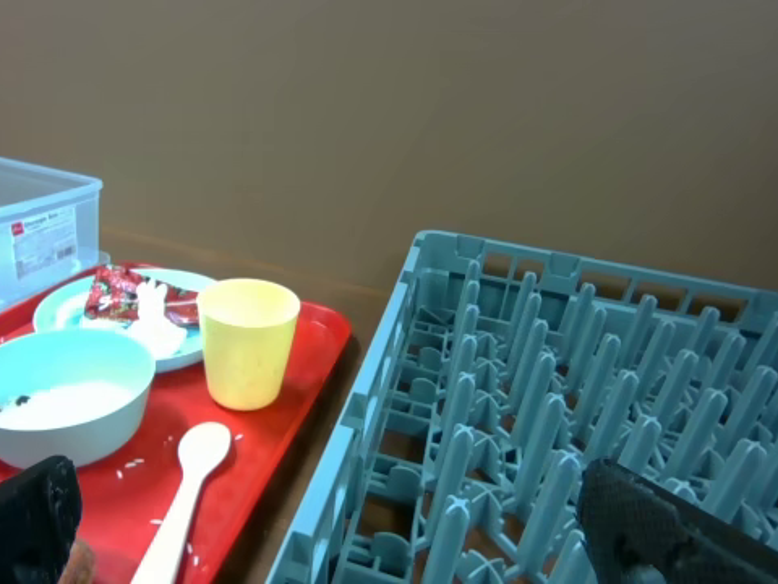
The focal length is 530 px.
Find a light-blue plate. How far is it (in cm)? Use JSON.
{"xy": [60, 309], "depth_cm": 48.7}
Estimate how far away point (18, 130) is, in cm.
73.8
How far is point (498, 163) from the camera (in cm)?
55.8
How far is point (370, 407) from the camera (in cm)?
28.0
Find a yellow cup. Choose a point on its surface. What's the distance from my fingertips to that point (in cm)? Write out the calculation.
Where the fingertips would meet: pixel (329, 483), depth ≈ 9.5 cm
Yellow cup: pixel (247, 307), depth ≈ 41.5 cm
Ahead = object depth − fingertip depth = 41.5 − 9.5 = 32.0 cm
Right of the fingertips ≈ -6.5 cm
Down from the fingertips ≈ -2.1 cm
Total distance = √(ahead² + right² + down²) = √(32.0² + (-6.5)² + (-2.1)²) = 32.7 cm
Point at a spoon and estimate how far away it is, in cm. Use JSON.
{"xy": [203, 445], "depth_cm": 35.6}
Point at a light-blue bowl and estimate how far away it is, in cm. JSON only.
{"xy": [41, 362], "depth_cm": 38.3}
